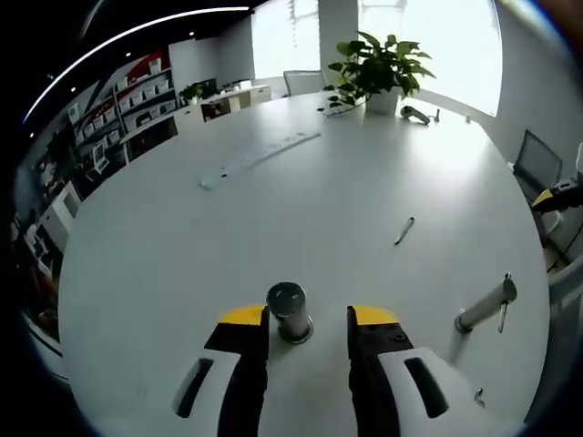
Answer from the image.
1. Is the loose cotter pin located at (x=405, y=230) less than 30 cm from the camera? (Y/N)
Y.
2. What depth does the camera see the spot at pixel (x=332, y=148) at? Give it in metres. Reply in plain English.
The distance between the lens and the spot at pixel (x=332, y=148) is 0.365 m.
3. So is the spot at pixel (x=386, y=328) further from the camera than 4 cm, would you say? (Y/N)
Y.
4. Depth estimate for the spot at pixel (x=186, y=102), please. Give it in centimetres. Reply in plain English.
The estimated depth of the spot at pixel (x=186, y=102) from the camera is 216.9 cm.
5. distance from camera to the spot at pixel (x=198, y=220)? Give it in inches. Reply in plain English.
The distance from the camera to the spot at pixel (x=198, y=220) is 9.1 in.
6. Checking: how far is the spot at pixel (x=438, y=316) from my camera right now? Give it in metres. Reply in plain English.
The z-distance from the camera to the spot at pixel (x=438, y=316) is 0.127 m.
